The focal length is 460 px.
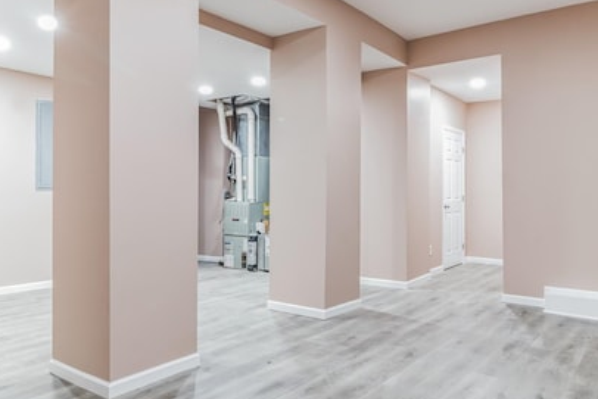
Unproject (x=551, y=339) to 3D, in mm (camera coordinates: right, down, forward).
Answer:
(2009, 1115, 3662)

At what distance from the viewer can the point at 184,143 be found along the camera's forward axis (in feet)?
9.76

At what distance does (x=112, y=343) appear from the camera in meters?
2.58

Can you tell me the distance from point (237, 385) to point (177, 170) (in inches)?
54.1

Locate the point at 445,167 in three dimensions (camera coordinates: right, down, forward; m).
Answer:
(2.21, -0.48, 6.97)

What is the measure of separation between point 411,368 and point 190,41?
2.58m

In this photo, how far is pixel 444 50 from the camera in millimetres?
5361

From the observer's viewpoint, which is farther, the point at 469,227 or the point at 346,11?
the point at 469,227

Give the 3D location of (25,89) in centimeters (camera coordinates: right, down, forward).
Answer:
(-332, -134, 561)

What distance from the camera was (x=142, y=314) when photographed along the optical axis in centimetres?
273

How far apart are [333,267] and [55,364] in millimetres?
2402

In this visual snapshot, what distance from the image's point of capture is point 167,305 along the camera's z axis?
113 inches

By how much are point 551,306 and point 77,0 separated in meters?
4.71

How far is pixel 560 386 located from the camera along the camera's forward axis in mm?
2758

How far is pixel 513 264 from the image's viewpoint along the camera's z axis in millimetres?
4843

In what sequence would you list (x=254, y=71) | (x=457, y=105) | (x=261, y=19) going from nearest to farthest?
(x=261, y=19), (x=254, y=71), (x=457, y=105)

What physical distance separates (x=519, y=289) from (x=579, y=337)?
1117 mm

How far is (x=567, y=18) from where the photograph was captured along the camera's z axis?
15.0 ft

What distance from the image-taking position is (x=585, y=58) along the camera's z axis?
448 cm

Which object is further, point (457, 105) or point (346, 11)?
point (457, 105)

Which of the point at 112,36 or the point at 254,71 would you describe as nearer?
the point at 112,36

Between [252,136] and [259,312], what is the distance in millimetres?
3454

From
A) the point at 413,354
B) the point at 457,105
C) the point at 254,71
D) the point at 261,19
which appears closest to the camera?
the point at 413,354
